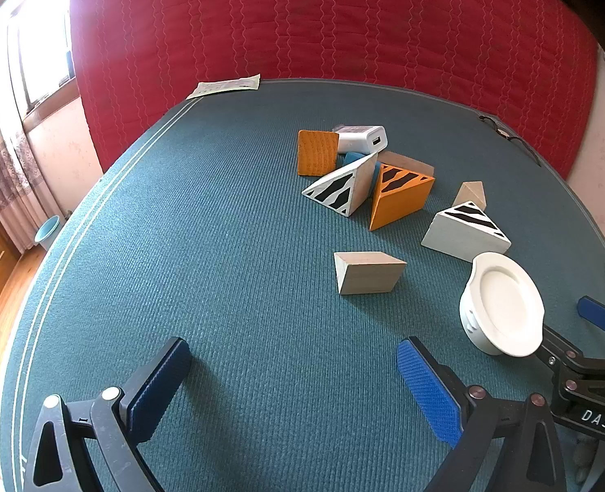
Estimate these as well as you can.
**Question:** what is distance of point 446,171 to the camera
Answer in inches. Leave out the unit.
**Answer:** 8.8

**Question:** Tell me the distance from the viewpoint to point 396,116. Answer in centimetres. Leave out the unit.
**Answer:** 32.3

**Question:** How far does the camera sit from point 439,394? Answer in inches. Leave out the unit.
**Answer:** 2.6

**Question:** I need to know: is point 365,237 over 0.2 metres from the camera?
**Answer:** No.

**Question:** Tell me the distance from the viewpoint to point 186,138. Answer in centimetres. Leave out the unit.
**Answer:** 26.7

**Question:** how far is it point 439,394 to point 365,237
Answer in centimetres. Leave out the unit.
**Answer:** 10.6

